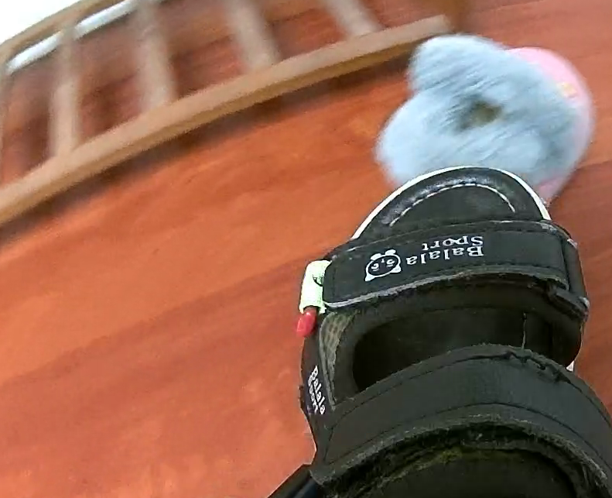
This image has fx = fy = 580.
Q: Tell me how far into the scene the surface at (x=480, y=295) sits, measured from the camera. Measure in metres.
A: about 0.134 metres
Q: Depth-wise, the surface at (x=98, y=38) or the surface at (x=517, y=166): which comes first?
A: the surface at (x=517, y=166)
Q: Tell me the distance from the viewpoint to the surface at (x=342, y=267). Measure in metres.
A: about 0.151 metres
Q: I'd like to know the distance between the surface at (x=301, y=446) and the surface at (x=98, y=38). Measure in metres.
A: about 0.443 metres
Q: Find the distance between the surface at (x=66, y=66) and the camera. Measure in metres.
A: about 0.418 metres
